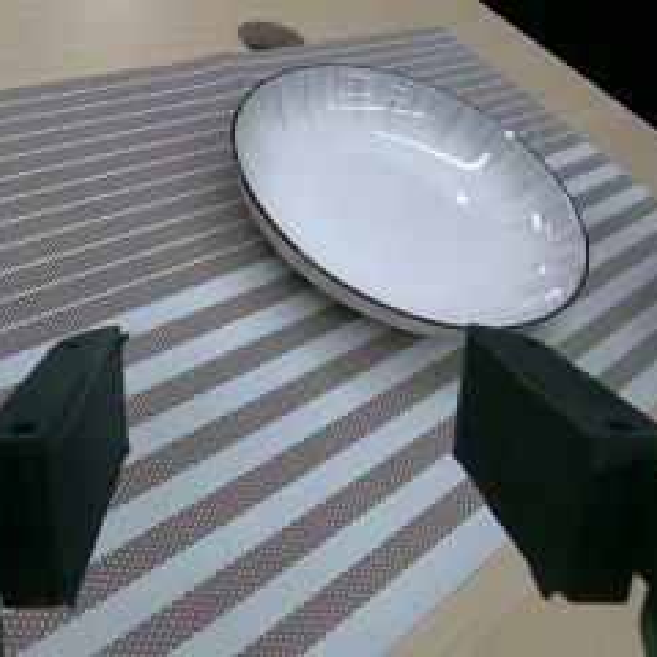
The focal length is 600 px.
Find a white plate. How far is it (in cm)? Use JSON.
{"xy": [411, 209], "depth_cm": 32.2}
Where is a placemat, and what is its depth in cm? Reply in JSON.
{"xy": [34, 212], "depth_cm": 26.0}
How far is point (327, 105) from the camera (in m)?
0.332
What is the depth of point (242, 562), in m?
0.193
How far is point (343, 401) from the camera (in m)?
0.241
